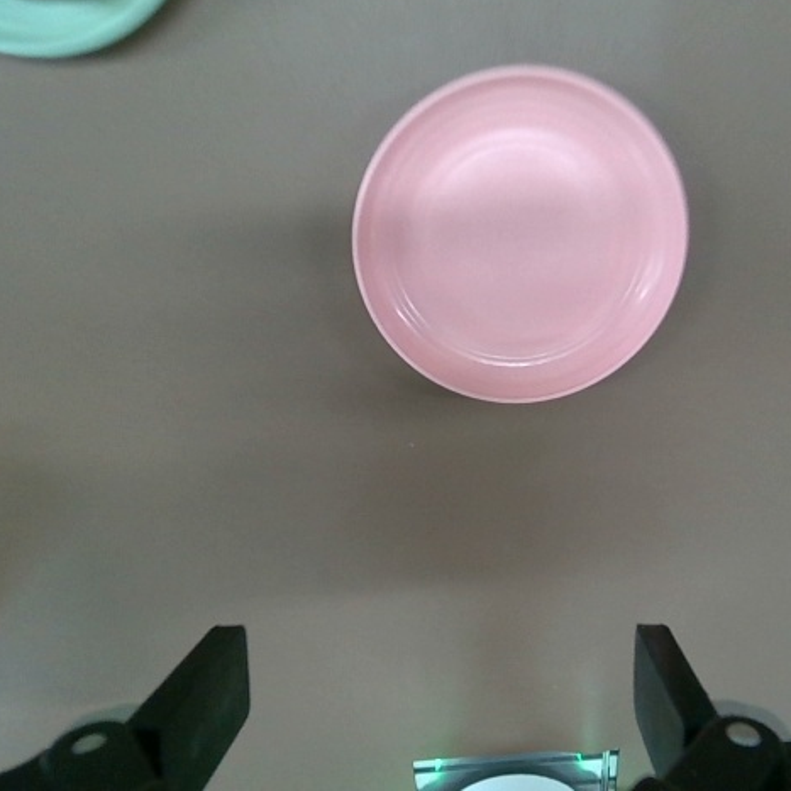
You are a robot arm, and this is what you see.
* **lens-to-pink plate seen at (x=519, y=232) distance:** 40.4 cm.
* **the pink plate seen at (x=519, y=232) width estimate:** 19.7 cm.
